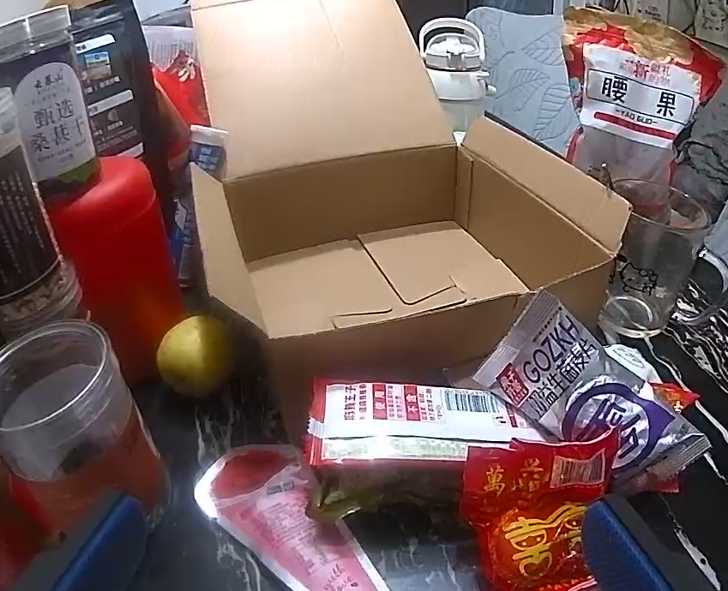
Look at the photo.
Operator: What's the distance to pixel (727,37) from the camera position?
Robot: 1887 millimetres.
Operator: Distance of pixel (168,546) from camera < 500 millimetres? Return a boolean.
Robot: True
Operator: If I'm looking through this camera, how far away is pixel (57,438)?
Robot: 203 millimetres.
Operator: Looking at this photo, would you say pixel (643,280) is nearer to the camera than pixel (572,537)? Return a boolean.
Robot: False
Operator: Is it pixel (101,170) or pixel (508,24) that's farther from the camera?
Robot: Pixel (508,24).
